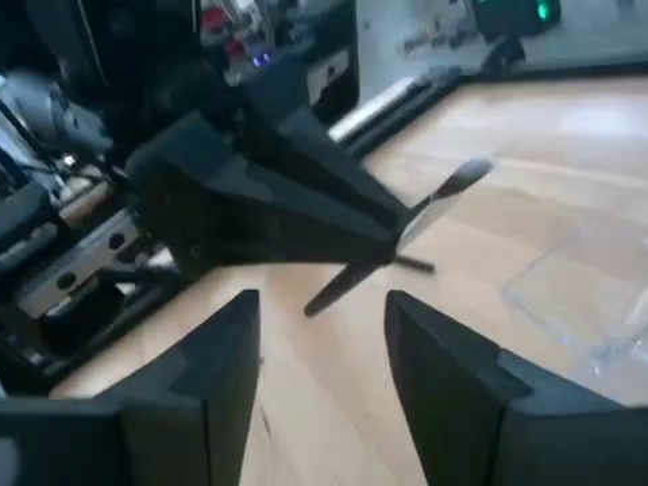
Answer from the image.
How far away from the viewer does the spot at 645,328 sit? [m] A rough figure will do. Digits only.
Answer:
0.25
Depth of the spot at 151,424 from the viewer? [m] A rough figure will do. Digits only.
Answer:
0.04
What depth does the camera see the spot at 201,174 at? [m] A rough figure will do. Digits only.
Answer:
0.13
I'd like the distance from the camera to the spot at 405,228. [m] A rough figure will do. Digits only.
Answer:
0.13
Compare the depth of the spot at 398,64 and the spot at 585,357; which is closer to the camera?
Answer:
spot at 585,357
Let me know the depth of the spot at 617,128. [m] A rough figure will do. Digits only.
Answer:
0.41
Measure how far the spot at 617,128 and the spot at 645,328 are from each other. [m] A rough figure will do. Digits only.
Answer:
0.23
